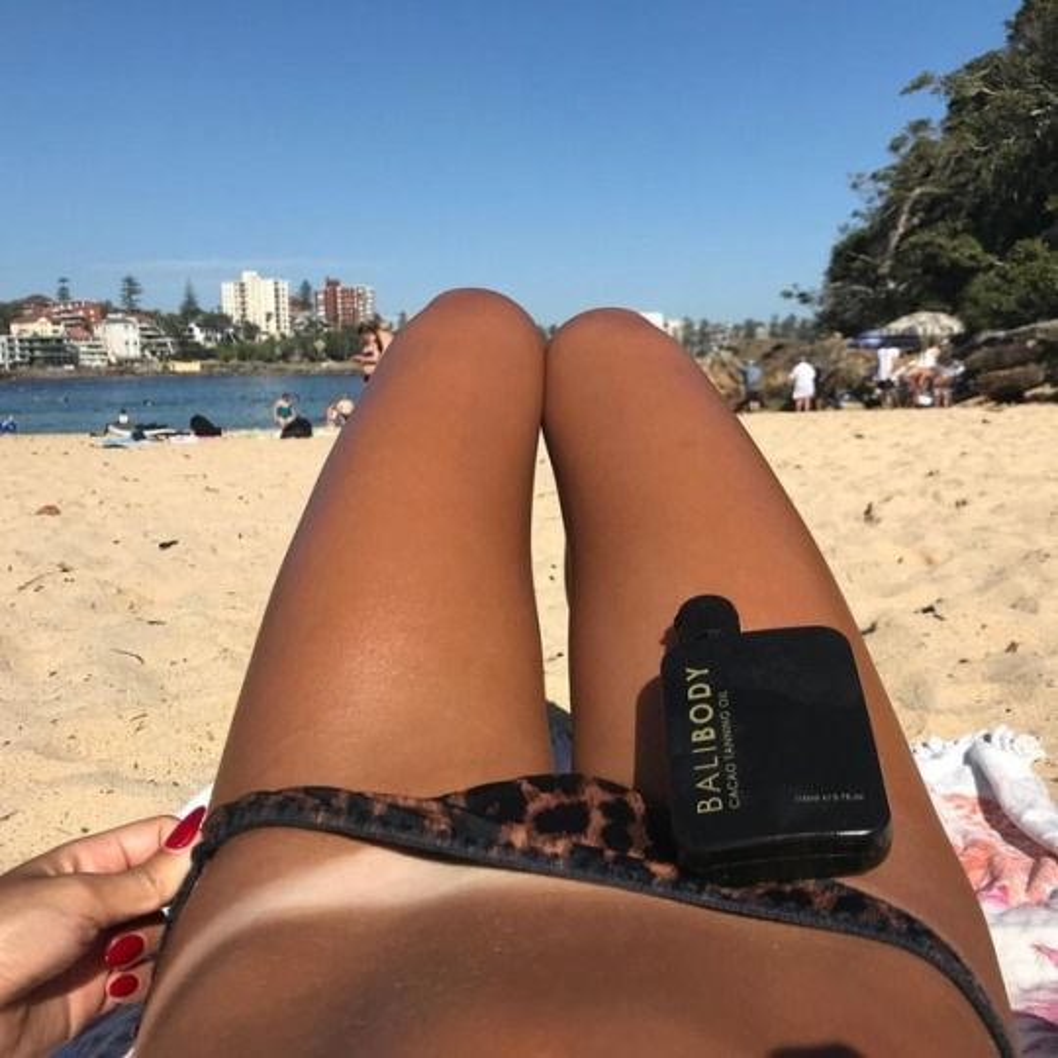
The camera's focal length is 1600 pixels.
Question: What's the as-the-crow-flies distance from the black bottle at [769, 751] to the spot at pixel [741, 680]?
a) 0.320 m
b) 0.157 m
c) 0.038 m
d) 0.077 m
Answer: c

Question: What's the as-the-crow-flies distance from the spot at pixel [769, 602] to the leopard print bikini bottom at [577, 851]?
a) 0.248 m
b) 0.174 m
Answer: b

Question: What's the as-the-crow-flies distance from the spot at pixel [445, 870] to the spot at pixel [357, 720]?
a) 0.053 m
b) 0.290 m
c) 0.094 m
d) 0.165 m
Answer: c

